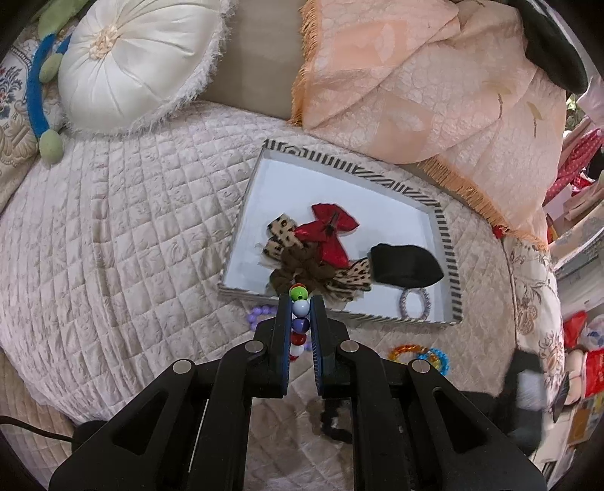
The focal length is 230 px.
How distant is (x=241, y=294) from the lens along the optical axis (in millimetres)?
222

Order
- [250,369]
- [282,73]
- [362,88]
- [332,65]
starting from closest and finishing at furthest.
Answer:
1. [250,369]
2. [332,65]
3. [362,88]
4. [282,73]

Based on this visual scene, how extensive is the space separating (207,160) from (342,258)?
0.804 ft

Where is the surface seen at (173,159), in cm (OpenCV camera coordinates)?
(-19.2, -13.5, 30.2)

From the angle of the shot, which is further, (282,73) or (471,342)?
(282,73)

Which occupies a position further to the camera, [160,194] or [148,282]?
[160,194]

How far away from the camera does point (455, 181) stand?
0.421 meters

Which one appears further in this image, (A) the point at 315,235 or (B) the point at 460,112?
(B) the point at 460,112

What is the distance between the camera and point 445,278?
0.326 metres

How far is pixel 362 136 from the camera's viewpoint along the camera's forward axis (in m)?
0.403

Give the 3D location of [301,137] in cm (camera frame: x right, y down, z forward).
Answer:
(0.5, -20.9, 40.7)

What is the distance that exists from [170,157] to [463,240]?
57.6 centimetres

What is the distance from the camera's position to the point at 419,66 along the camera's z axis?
0.939 feet

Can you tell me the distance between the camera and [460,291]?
0.291m

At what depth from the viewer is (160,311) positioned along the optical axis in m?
0.208

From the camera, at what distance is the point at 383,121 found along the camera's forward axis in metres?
0.374

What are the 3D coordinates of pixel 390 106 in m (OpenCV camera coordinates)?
(0.169, -0.262, 0.351)

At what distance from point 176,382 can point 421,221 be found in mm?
432

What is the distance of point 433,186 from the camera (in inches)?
18.33

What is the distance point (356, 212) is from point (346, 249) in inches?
2.76

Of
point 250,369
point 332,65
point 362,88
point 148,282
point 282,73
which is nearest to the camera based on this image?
point 250,369

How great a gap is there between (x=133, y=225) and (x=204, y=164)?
0.141 m

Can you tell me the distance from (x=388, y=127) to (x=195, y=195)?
0.359m
